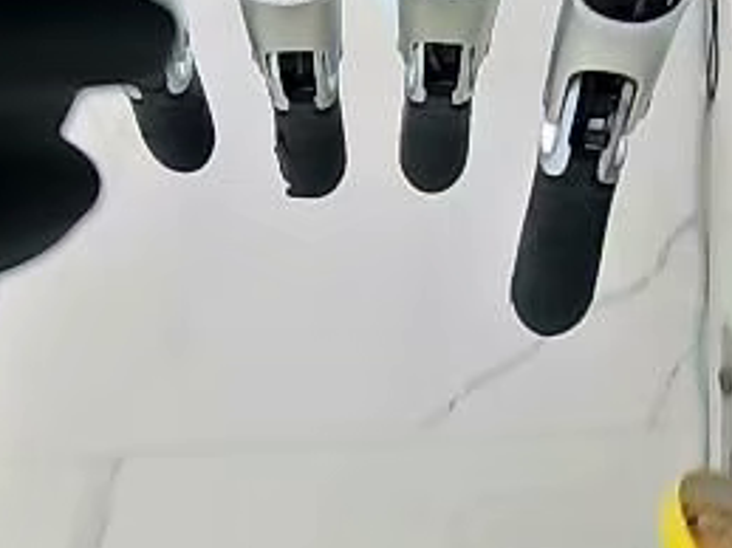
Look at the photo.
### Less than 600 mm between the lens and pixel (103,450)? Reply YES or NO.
NO

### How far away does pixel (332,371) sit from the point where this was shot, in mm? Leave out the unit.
975

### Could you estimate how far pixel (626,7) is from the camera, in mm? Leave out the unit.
119

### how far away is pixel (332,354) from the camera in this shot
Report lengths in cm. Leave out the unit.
97

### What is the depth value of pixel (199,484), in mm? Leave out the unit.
1050

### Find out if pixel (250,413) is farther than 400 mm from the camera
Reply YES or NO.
YES

